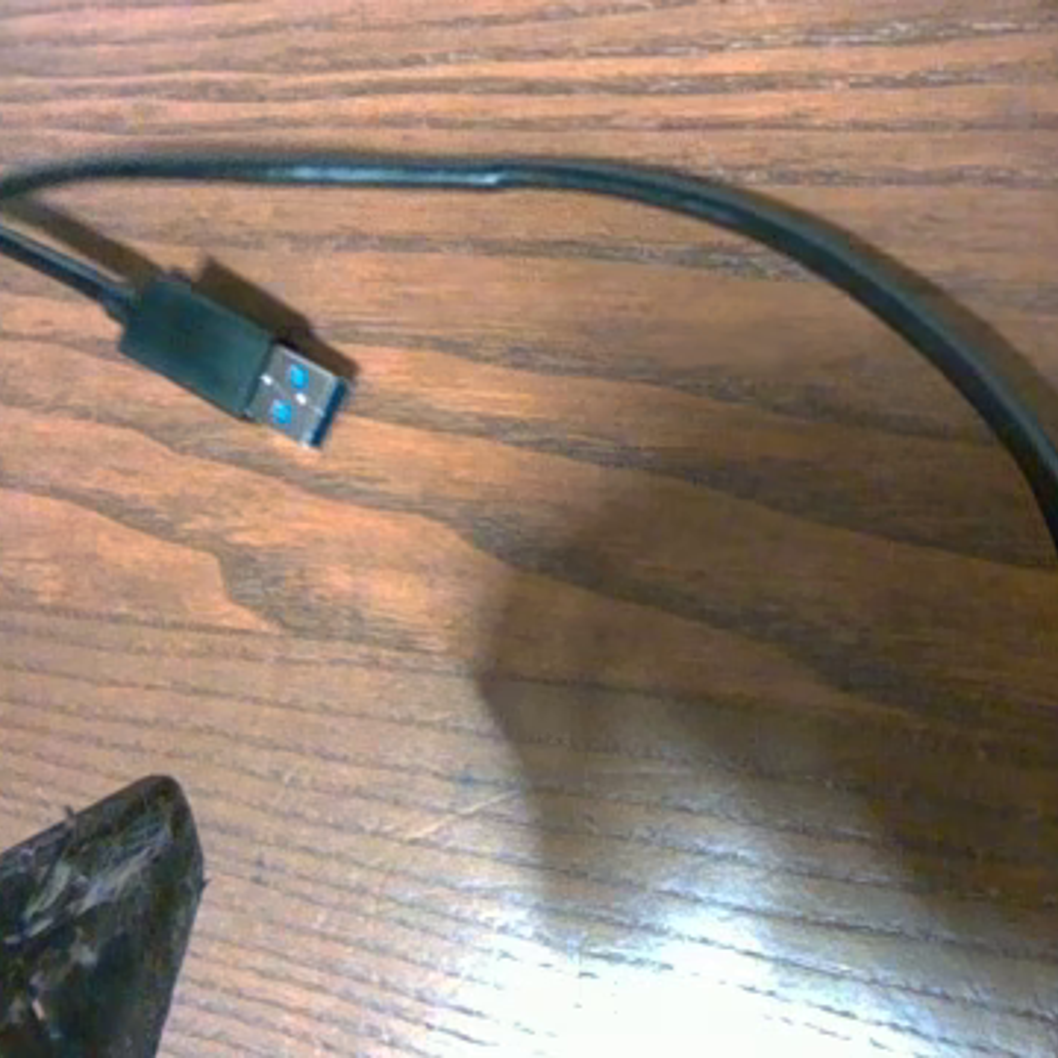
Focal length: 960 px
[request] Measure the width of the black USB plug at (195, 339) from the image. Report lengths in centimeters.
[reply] Approximately 1.4 centimeters
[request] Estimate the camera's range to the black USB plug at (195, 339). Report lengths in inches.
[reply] Approximately 6.2 inches
